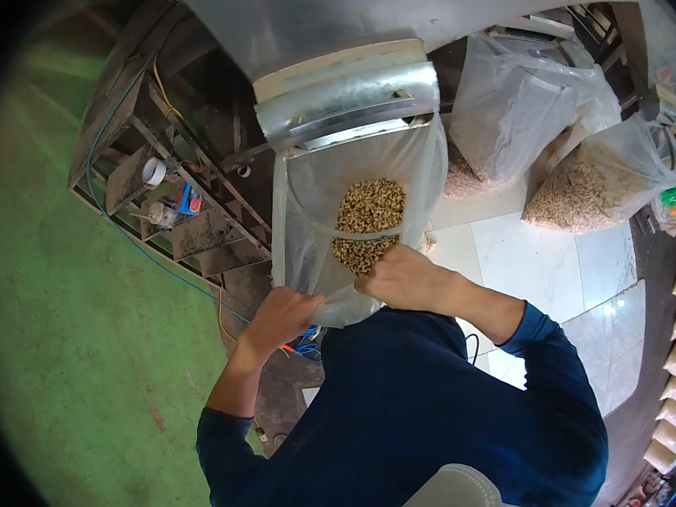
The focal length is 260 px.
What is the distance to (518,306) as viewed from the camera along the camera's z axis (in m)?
0.299

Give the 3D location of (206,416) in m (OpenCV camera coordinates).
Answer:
(-0.232, 0.277, 0.339)

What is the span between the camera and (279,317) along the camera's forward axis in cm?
37.4

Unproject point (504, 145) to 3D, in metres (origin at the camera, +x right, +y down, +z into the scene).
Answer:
(0.566, -0.378, 0.705)

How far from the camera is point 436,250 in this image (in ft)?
4.496

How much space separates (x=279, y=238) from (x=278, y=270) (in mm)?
61

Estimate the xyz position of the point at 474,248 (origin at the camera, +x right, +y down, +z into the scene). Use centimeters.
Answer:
(78.3, -2.9, 135.1)

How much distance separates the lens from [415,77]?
34.3 cm

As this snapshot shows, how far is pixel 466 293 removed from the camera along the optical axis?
1.006 ft

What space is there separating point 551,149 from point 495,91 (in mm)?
1199

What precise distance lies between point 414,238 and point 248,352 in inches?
12.23

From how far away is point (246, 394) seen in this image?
0.344 metres

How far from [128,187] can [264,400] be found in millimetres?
1551

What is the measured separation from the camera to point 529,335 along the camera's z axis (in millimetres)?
276

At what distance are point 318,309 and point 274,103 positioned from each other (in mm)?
349

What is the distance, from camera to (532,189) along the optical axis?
4.235 feet

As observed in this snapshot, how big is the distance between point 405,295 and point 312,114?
318 millimetres

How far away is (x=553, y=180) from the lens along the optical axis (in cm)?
104.8
